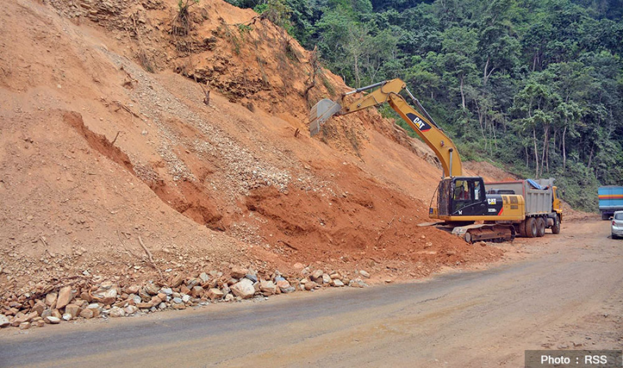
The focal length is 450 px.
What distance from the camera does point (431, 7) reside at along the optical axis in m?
57.1

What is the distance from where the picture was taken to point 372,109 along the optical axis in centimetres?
2588

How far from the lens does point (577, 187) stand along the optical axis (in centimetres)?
3719

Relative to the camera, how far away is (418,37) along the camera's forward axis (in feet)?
156

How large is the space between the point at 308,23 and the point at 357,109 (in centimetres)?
2351

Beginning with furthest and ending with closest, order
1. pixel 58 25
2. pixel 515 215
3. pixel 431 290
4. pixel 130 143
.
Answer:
pixel 515 215, pixel 58 25, pixel 130 143, pixel 431 290

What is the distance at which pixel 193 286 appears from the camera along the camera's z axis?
27.8ft

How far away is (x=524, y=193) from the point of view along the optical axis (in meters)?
18.4

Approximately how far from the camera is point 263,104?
61.9 feet

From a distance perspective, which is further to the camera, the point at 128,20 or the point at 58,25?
the point at 128,20

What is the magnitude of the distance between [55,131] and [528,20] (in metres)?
58.4

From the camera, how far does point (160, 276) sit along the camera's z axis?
28.1 ft

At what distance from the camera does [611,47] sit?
47062mm

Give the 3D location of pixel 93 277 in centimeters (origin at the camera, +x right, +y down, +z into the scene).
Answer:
(-392, 168, 805)

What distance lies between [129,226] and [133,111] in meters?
5.31

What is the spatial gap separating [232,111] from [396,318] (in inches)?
468

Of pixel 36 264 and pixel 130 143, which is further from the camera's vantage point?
pixel 130 143

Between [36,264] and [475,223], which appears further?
[475,223]

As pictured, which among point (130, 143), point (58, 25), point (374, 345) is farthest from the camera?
point (58, 25)

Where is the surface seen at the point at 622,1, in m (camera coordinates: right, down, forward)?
(42.55, -25.01, 61.28)

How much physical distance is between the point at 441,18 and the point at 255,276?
5250cm

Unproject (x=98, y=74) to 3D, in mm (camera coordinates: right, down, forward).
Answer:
(-6596, -3399, 13867)

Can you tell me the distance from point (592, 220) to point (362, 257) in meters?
23.2
